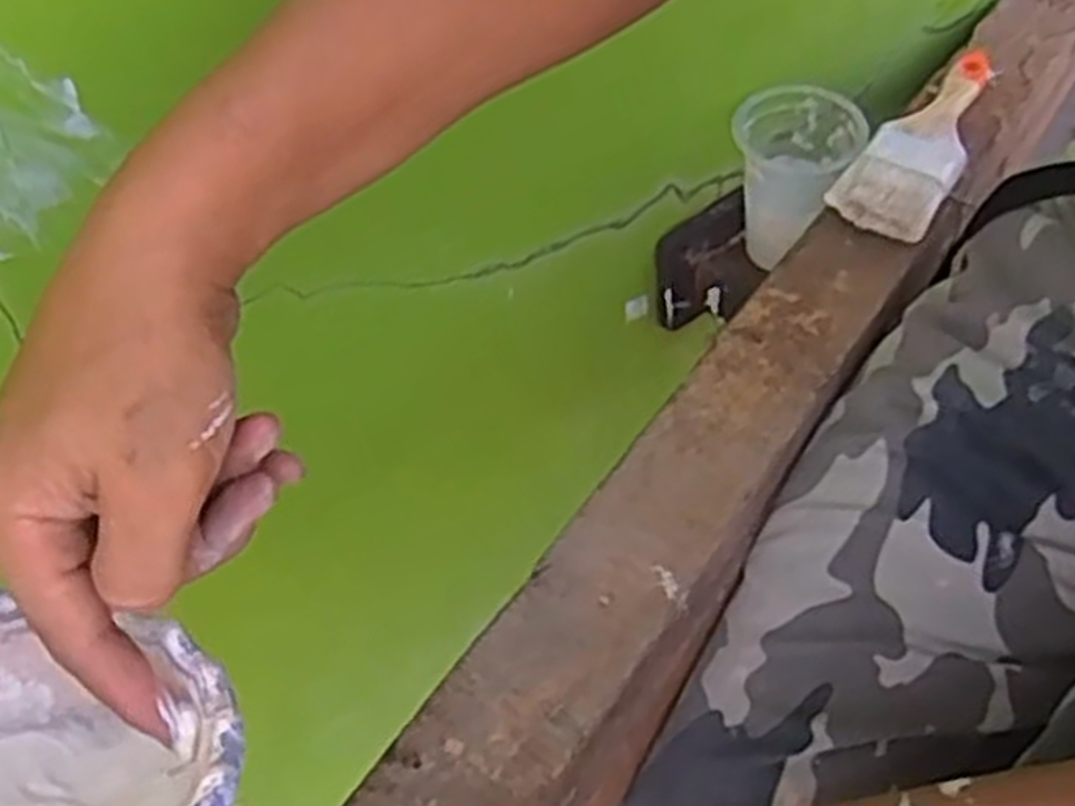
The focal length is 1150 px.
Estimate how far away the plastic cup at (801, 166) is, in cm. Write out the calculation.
Opposite edges: (852, 101), (747, 256)
Physical size parallel to the image plane ≈ 10.8 cm
Size in the image = √((852 − 747)² + (256 − 101)²) = 187 px
Depth = focal length × physical size ÷ size in the image = 1150 × 10.8 ÷ 187 = 66.4 cm
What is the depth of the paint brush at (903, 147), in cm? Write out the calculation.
Opposite edges: (988, 55), (850, 224)
Physical size parallel to the image plane ≈ 11.8 cm
Size in the image = √((988 − 850)² + (224 − 55)²) = 218 px
Depth = focal length × physical size ÷ size in the image = 1150 × 11.8 ÷ 218 = 62.2 cm
